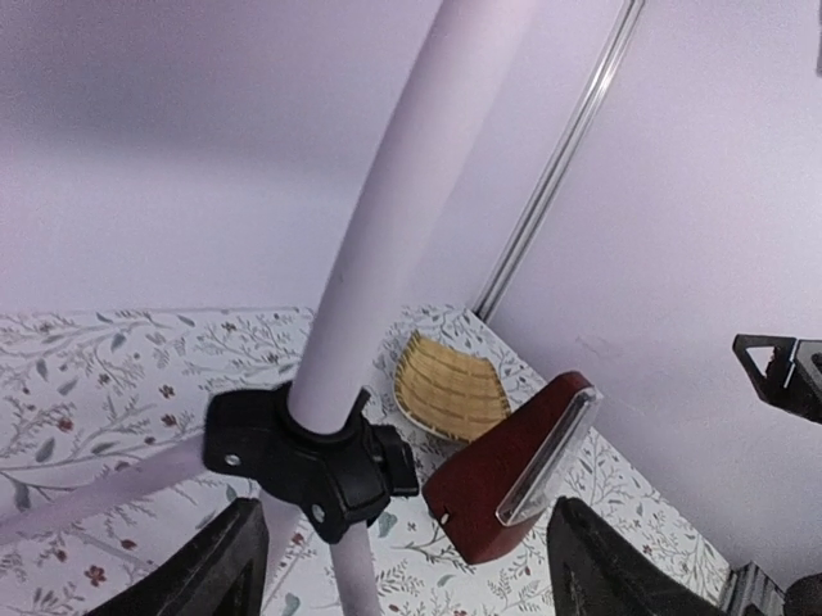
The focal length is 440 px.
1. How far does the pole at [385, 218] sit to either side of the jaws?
Just about 0.2 inches left.
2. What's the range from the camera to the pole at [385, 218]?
Approximately 3.6 inches.
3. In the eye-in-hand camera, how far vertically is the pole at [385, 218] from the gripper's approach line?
Around 2.5 inches up, I think.
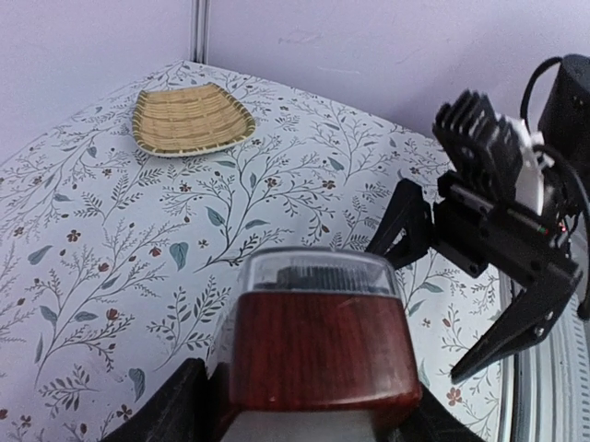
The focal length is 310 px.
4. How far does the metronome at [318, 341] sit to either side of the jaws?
Just about 0.2 inches right.
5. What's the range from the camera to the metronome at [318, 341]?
Approximately 2.4 inches.
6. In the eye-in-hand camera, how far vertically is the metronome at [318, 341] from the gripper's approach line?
Around 1.5 inches up, I think.
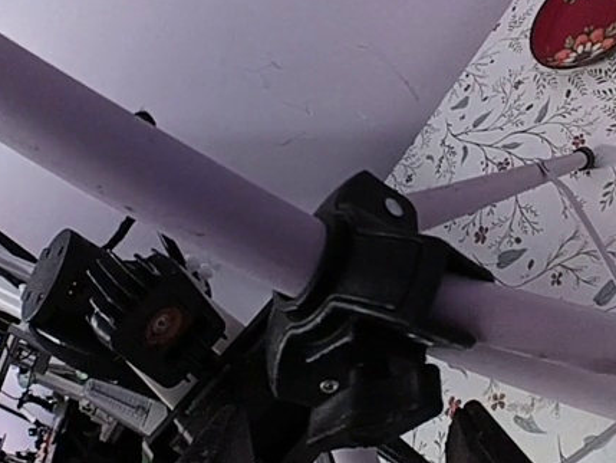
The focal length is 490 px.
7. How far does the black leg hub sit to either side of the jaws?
Just about 0.1 inches right.
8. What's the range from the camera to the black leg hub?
Approximately 3.7 inches.
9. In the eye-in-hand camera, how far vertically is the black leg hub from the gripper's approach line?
Around 0.9 inches up, I think.
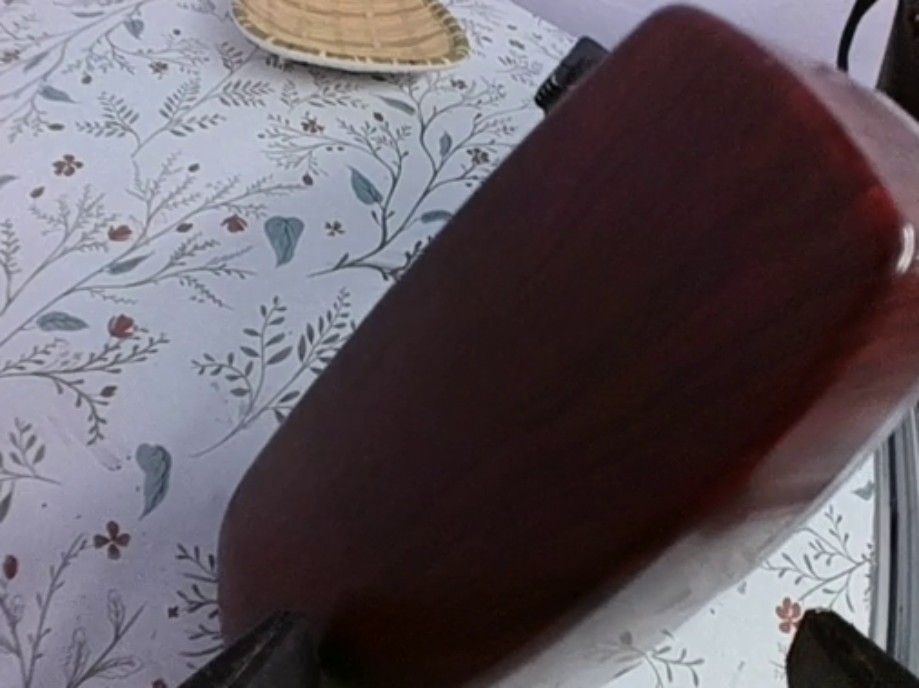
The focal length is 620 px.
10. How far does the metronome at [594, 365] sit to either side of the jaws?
Just about 0.2 inches right.
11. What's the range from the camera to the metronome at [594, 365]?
Approximately 2.8 inches.
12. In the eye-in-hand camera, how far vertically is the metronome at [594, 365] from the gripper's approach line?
Around 2.1 inches up, I think.
